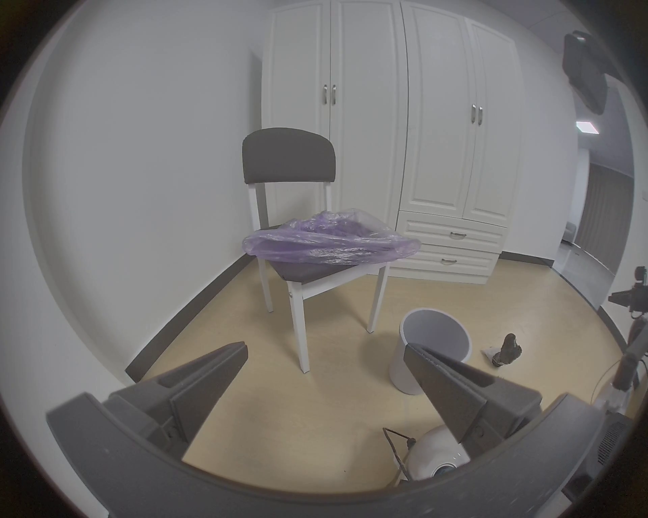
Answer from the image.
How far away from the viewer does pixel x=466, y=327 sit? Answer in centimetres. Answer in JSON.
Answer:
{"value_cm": 70.2}
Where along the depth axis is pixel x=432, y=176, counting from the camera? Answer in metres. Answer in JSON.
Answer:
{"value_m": 0.788}
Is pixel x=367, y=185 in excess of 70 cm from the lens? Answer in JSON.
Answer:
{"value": true}
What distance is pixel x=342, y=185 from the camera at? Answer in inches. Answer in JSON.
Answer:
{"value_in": 36.0}
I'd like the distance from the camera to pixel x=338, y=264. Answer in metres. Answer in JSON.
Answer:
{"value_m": 0.380}
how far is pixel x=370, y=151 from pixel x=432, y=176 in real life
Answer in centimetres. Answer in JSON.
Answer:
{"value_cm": 35.9}
